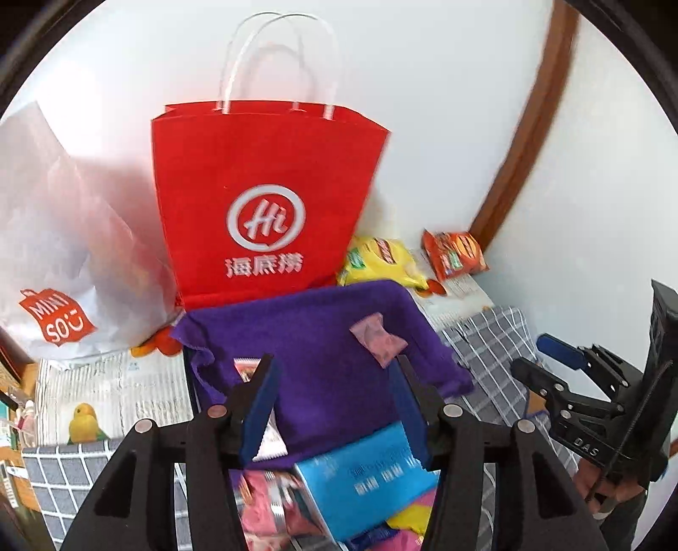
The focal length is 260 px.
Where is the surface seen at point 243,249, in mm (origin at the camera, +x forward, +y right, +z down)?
(284, -103, -51)

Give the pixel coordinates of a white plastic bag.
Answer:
(63, 254)

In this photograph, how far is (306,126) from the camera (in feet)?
0.654

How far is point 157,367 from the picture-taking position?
0.268m

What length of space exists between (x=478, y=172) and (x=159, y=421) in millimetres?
735

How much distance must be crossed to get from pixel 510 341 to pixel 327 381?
0.397 meters

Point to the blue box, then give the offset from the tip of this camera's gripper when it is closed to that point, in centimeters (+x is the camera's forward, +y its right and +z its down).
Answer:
[364,474], offset (6.2, 2.8, 12.8)

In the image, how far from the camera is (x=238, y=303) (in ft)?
1.074

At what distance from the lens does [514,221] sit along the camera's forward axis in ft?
1.758

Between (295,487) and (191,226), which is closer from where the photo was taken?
(295,487)

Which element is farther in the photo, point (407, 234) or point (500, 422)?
point (407, 234)

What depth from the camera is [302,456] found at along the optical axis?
212 millimetres

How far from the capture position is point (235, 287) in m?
0.318

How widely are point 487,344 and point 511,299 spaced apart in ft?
0.878

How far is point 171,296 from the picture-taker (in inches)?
12.38

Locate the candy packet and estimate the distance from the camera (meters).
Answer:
(376, 341), 0.354 meters

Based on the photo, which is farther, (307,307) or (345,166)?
(307,307)

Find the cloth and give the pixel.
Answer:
(321,339)

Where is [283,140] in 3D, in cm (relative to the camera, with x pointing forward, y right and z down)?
(20.3, -4.5, -13.9)

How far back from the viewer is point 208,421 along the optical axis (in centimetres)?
6.7

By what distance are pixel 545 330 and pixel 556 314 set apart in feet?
0.178
